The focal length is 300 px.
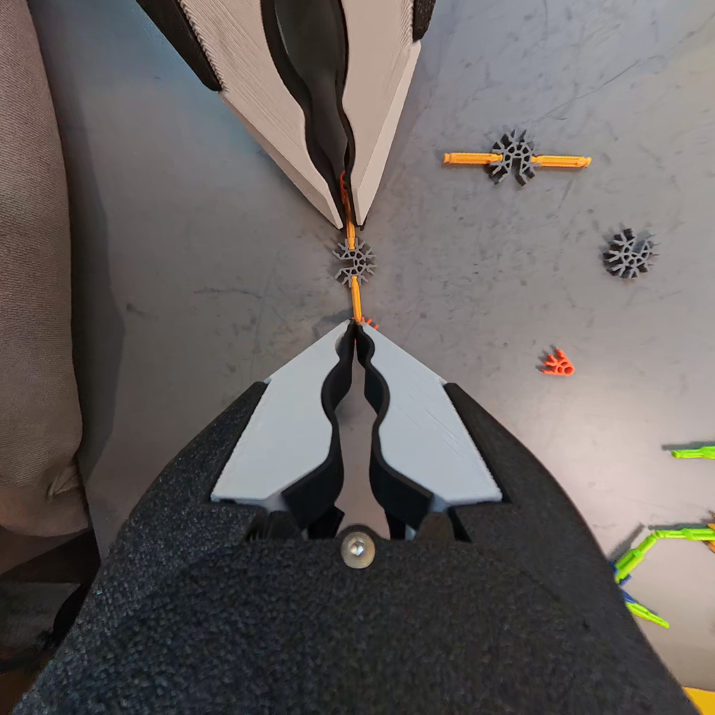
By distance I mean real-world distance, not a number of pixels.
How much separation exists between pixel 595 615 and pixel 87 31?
0.844 feet

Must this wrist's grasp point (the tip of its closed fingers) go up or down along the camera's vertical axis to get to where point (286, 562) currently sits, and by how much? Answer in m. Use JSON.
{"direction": "down", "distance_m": 0.049}

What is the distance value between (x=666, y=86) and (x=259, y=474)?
0.710 ft

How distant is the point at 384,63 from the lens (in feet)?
0.29

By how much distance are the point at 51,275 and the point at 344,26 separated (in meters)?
0.15

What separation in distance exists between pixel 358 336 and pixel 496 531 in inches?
3.28

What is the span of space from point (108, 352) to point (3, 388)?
0.04 meters

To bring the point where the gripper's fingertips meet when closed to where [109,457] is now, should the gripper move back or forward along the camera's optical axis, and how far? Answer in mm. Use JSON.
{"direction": "forward", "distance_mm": 30}

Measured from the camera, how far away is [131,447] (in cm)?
18.0

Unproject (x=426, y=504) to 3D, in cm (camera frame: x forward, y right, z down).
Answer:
(6.5, 1.5, 3.2)

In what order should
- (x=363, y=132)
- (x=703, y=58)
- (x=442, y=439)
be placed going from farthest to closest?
(x=703, y=58) → (x=363, y=132) → (x=442, y=439)

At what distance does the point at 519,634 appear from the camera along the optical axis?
4.3 centimetres

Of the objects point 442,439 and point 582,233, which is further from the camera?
point 582,233

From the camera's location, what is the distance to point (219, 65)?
0.285ft

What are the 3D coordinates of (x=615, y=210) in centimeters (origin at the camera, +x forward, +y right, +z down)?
(13.9, 11.9, -6.8)

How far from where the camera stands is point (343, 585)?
0.156 ft

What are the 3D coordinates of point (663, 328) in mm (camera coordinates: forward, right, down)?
(149, 152, -15)

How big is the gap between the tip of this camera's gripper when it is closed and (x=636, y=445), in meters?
0.17

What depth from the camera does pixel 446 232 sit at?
145mm

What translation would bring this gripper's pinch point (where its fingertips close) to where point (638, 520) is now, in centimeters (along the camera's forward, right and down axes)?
(2.1, 16.3, 10.9)

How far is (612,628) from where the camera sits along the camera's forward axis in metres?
0.05

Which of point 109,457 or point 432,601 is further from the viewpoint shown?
point 109,457

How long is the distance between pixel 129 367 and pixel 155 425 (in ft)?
0.12

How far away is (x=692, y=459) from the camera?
16.4 centimetres

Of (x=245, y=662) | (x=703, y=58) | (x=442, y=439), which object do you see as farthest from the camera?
(x=703, y=58)

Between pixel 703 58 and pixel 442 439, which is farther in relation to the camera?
pixel 703 58

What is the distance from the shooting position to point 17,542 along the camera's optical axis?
188 millimetres
